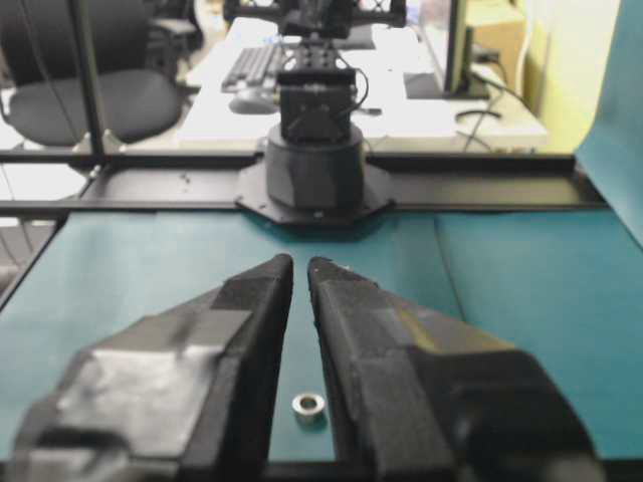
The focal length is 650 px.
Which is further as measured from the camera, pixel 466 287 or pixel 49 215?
pixel 49 215

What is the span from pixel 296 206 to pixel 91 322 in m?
0.258

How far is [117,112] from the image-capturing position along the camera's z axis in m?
1.728

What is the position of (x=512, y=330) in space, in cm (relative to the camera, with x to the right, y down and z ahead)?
(17.4, 7.2, 58.3)

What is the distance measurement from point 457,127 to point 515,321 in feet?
1.731

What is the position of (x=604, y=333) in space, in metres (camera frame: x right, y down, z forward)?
(0.254, 0.074, 0.578)

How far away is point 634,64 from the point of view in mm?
732

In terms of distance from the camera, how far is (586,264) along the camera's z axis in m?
0.674

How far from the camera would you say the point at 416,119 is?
1.063m

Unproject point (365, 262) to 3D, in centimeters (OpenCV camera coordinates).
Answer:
(5.0, 1.3, 68.5)

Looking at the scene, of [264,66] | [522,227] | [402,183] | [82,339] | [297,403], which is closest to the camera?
[297,403]

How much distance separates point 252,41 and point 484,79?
1.906 ft

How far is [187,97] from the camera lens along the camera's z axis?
1.873 meters

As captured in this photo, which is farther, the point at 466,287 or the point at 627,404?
the point at 466,287

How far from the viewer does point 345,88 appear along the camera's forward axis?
648 mm

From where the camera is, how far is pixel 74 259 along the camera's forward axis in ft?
2.305

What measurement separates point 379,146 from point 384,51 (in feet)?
1.711

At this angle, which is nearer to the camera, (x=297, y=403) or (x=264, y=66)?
(x=297, y=403)

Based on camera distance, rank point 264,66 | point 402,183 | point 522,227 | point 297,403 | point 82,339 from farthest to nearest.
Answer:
point 264,66
point 402,183
point 522,227
point 82,339
point 297,403

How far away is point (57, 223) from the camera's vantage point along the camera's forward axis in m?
0.787

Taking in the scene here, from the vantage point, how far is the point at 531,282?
2.128 ft

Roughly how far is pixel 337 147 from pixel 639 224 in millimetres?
344

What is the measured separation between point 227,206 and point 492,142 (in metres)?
0.462
